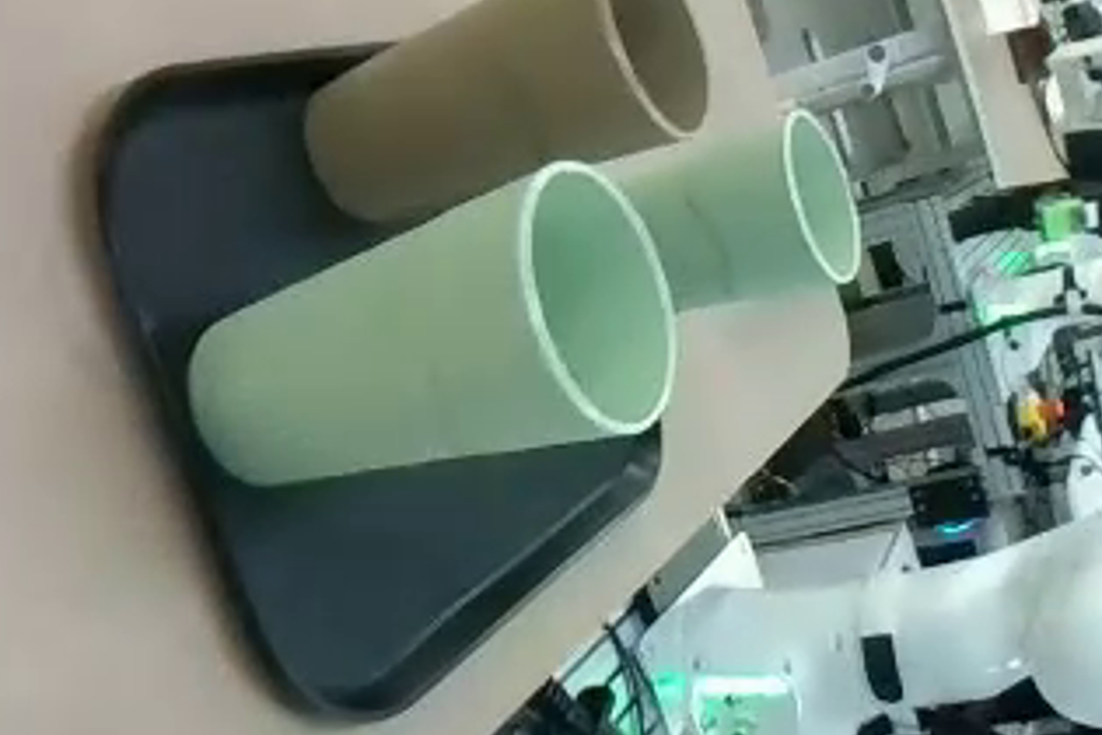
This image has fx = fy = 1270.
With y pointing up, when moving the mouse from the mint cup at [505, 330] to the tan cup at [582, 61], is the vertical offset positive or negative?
positive
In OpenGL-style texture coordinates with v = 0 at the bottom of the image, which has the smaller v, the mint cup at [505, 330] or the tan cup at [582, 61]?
the mint cup
